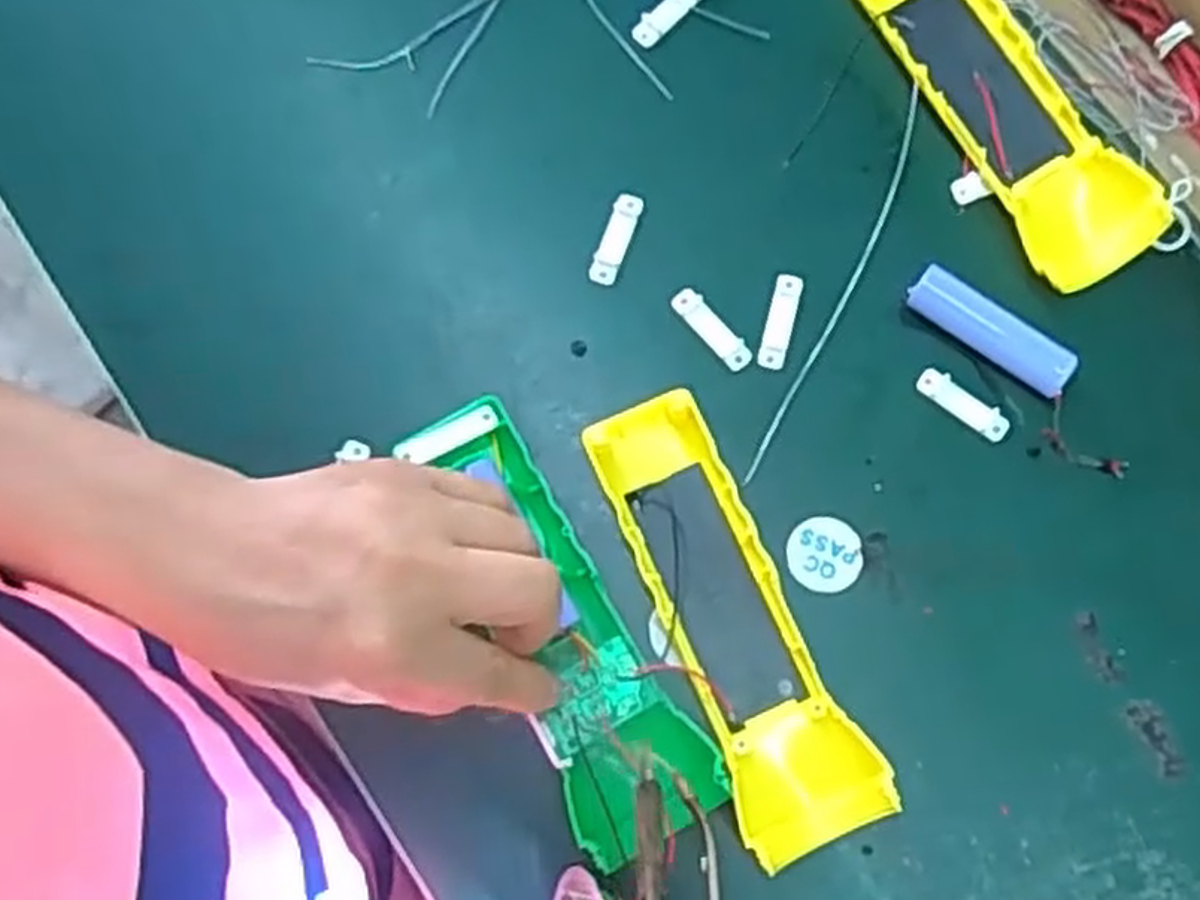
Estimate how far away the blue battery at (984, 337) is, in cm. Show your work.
Edges: (915, 281), (1069, 381)
Physical size ≈ 6.8 cm
Size in pixels = √((1069 − 915)² + (381 − 281)²) = 184 px
Focal length ≈ 1130 px
Depth = focal length × physical size ÷ size in pixels = 1130 × 6.8 ÷ 184 = 41.8 cm
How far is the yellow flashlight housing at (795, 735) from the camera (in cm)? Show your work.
Edges: (621, 410), (834, 839)
Physical size ≈ 16.7 cm
Size in pixels = √((834 − 621)² + (839 − 410)²) = 479 px
Depth = focal length × physical size ÷ size in pixels = 1130 × 16.7 ÷ 479 = 39.4 cm
